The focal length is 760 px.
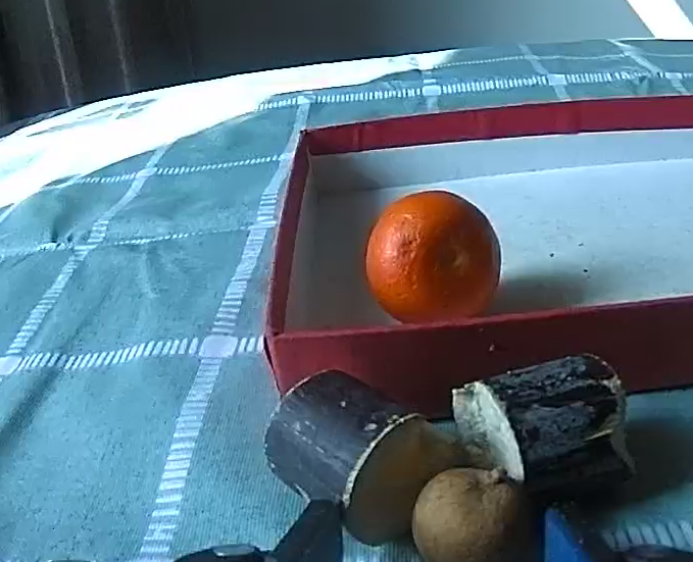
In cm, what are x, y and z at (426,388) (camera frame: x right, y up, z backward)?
(2.1, -2.9, -20.3)

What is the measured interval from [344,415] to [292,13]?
1.21 metres

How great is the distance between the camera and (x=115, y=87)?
3.964 feet

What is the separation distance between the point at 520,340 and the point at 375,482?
6.0 centimetres

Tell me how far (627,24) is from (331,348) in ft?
3.58

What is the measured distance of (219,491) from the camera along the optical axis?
0.20m

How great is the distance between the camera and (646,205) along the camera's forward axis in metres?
0.32

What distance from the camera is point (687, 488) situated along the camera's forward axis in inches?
6.78

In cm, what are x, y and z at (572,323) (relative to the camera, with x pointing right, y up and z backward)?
(5.9, -1.1, -19.3)

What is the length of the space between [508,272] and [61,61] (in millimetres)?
905

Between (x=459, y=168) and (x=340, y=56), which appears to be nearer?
(x=459, y=168)

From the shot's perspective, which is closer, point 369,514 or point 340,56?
point 369,514

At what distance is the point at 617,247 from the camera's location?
0.941 feet

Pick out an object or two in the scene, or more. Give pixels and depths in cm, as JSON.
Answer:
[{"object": "brown longan", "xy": [472, 523], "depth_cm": 15.2}]

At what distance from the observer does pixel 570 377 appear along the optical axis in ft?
0.56

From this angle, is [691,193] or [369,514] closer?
[369,514]

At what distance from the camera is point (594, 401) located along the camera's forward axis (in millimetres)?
163

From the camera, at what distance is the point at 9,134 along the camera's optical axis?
657 mm
